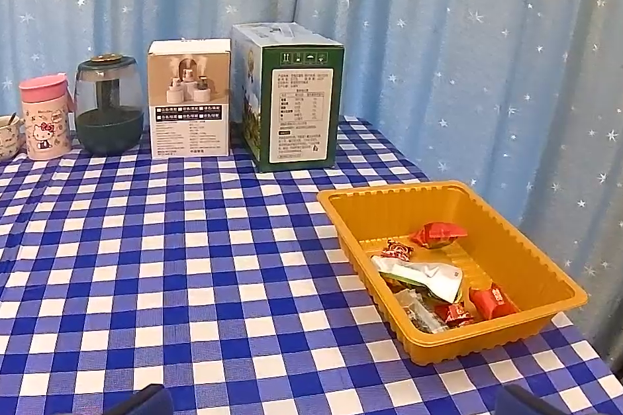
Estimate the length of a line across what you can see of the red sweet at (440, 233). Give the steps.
True size ~ 6.3 cm
Edge pixels: (414, 242), (461, 226)
Size in pixels = sqrt((461 - 414)**2 + (242 - 226)**2) = 50 px
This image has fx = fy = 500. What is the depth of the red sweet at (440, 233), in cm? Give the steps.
Depth = focal length * true size / size in pixels = 500 * 6.3 / 50 = 63.0 cm
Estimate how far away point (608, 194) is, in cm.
111.9
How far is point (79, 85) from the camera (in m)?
0.723
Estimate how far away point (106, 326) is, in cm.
45.5
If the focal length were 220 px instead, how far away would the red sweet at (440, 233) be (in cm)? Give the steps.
Depth = focal length * true size / size in pixels = 220 * 6.3 / 50 = 27.7 cm
